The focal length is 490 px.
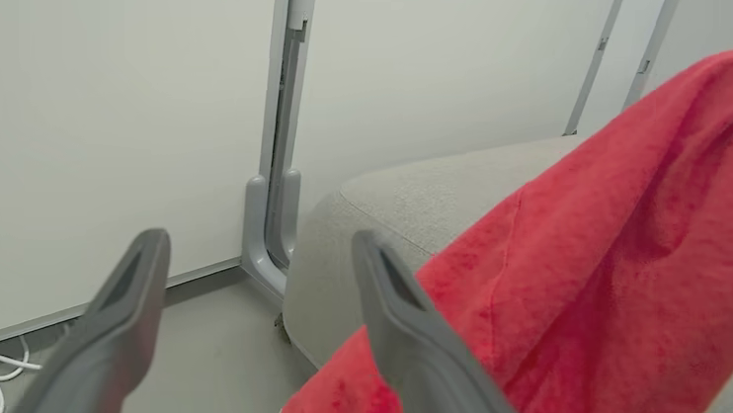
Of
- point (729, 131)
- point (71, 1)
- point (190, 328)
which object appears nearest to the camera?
point (729, 131)

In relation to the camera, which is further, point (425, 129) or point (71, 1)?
point (425, 129)

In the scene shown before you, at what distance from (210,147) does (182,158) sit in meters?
0.051

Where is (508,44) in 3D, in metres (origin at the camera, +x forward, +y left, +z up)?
(1.183, -0.318, 0.371)

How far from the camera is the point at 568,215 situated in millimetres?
180

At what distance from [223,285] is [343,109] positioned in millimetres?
409

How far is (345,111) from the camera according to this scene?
35.92 inches

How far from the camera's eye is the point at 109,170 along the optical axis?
0.626 meters

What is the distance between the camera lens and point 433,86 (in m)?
1.061

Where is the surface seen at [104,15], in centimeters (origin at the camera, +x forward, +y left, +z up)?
(54.2, 31.7, 23.5)

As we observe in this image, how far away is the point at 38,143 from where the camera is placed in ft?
1.781

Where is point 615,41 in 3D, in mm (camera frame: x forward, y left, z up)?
(1470, -680, 459)

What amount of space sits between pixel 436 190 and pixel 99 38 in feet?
1.476

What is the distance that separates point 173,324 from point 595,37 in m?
1.339

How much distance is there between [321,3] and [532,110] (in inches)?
32.29

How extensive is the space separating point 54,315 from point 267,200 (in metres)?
0.402

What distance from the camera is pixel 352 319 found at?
548 millimetres

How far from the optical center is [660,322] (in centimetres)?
18.4

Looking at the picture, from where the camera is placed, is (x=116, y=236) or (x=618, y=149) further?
(x=116, y=236)

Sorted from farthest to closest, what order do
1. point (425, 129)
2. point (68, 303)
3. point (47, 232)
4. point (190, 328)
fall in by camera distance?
point (425, 129) → point (190, 328) → point (68, 303) → point (47, 232)

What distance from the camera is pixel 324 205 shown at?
0.619 meters

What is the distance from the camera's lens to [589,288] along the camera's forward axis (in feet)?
0.642

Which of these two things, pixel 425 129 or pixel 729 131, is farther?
pixel 425 129
